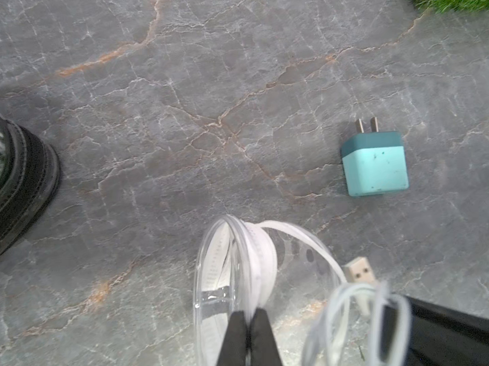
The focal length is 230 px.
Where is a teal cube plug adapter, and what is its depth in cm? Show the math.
Position in the image: (374, 163)
Endpoints: (369, 132), (378, 193)
Apparent size = √((378 − 369)² + (193 − 132)²) = 62 px
True size ≈ 4.6 cm
Distance from the camera = focal length × true size / apparent size = 230 × 4.6 / 62 = 17.1 cm
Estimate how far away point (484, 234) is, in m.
0.209
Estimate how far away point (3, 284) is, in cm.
16.1
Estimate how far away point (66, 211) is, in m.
0.173
